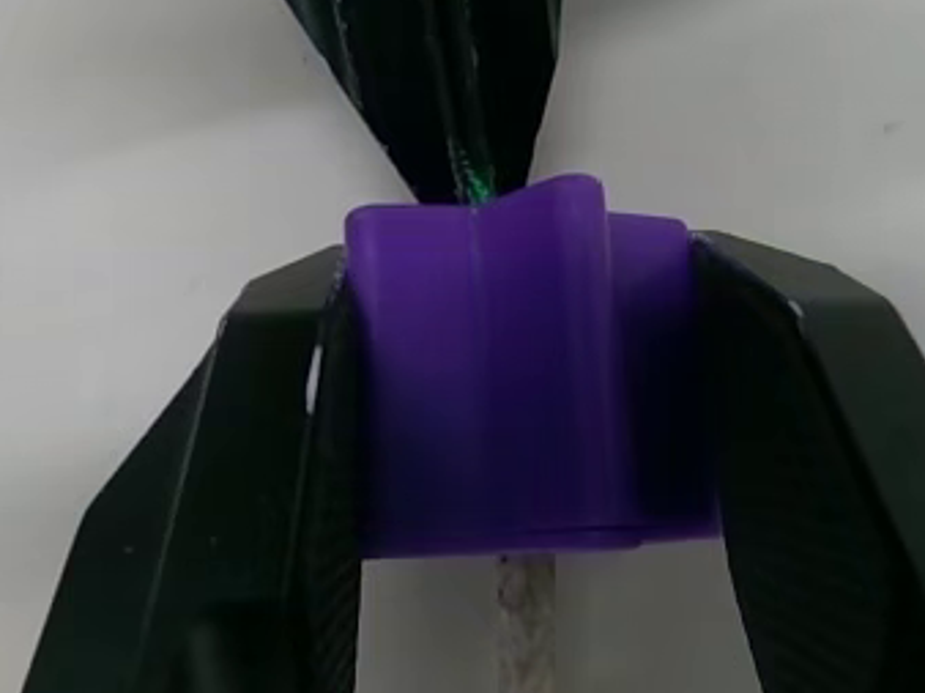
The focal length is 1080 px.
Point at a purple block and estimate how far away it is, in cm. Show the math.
Pixel: (513, 360)
Edge pixels: (521, 189), (539, 550)
Size in pixels = √((539 - 521)² + (550 - 189)²) = 361 px
Physical size ≈ 2.7 cm
Depth = focal length × physical size / size in pixels = 1080 × 2.7 / 361 = 8.1 cm
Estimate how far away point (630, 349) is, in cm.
8.6
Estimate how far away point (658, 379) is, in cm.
8.7
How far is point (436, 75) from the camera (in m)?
0.094
